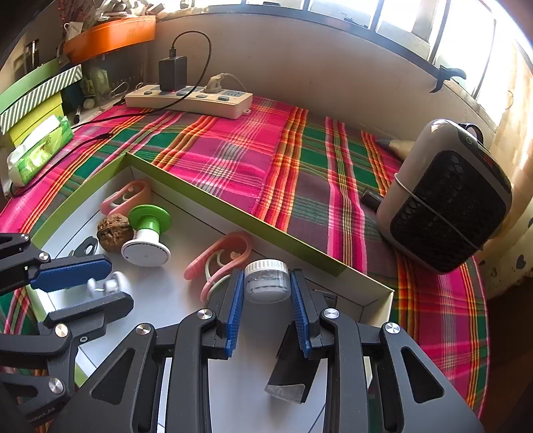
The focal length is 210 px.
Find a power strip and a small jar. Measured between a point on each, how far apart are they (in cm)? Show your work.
Power strip: at (230, 104), depth ≈ 26.5 cm
Small jar: at (267, 284), depth ≈ 10.5 cm
Difference in the image plane ≈ 21.6 cm
Depth difference = 26.5 − 10.5 = 16.0 cm
Total distance = √(difference in the image plane² + depth difference²) = √(21.6² + 16.0²) = 26.9 cm
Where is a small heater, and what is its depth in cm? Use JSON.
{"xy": [422, 209], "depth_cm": 13.0}
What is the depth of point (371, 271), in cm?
15.6
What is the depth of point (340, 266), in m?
0.12
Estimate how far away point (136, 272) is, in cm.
12.2
